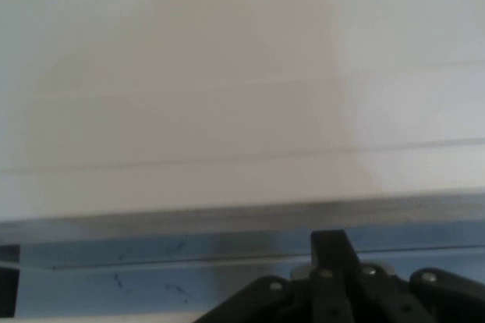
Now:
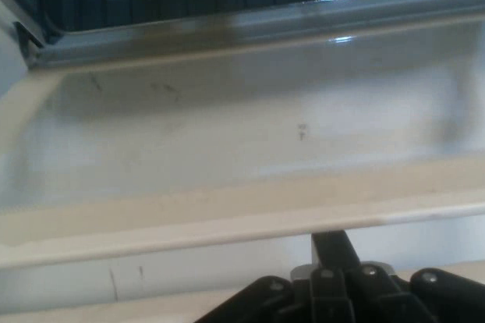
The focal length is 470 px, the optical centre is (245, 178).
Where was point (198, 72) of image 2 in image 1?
[207, 281]
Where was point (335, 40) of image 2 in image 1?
hidden
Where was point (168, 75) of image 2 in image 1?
[182, 281]
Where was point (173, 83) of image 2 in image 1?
[185, 290]
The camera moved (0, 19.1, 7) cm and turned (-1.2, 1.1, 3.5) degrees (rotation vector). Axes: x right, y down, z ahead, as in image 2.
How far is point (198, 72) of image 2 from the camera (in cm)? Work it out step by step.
Match in image 1: (207, 281)
Lens distortion: small
With the camera's turn undone = (207, 281) rotated by (1.2, -1.1, -3.5) degrees = (204, 273)
Parallax in y = 273 - 72 = 201 px
Pixels from centre = 273 - 178 = 95 px
Depth = (focal length * move down - pixels from centre * move ahead) / parallax = (470 * 19.1 - 95 * 7) / 201 = (8977 - 665) / 201 = 8312 / 201 = 41.4 cm
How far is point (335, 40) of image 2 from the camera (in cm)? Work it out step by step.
Match in image 1: hidden, so can't triangulate
Estimated depth: about 41.4 cm
